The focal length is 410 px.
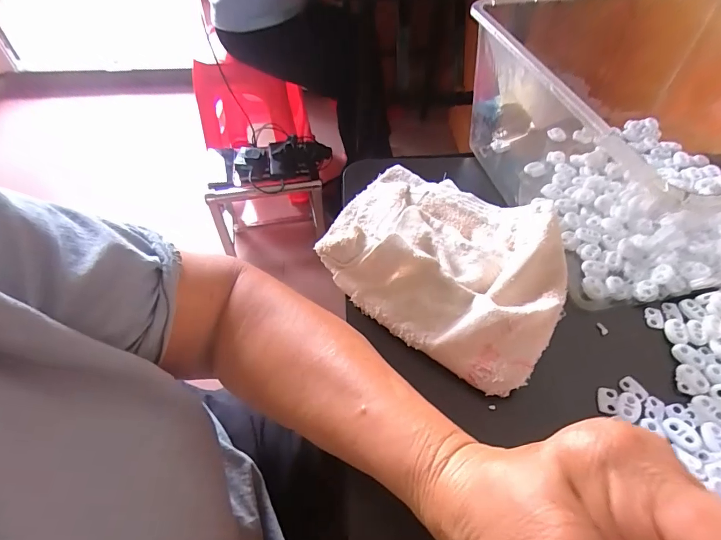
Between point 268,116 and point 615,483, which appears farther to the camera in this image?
point 268,116

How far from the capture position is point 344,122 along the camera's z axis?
1.380 meters

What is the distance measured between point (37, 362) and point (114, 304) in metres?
0.044

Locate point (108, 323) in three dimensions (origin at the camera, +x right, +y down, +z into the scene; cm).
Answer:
(-13.5, 2.9, 21.8)

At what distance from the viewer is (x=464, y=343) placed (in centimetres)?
29.1

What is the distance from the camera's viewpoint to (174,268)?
0.258 metres

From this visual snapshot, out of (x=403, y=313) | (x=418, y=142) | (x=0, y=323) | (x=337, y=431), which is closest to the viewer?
(x=0, y=323)

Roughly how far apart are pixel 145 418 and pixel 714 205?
1.070ft

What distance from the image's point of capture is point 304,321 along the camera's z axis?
270mm

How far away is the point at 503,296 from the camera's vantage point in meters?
0.308

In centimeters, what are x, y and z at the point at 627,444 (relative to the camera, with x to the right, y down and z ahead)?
(8.8, 5.7, 13.4)

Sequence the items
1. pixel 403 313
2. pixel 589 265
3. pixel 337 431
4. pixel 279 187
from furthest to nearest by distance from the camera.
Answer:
pixel 279 187, pixel 589 265, pixel 403 313, pixel 337 431

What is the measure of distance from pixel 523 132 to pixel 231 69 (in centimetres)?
99.7

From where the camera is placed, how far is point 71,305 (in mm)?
205

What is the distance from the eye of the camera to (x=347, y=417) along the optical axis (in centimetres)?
21.9

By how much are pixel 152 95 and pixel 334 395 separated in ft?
7.099

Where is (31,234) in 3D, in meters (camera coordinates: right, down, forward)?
(-0.161, -0.017, 0.199)

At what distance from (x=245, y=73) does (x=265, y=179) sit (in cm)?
32.5

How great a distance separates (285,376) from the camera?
0.828ft

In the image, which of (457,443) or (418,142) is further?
(418,142)

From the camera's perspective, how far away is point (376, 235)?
0.364m

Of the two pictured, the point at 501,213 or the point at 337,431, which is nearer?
the point at 337,431

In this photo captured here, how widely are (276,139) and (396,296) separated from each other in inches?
39.01
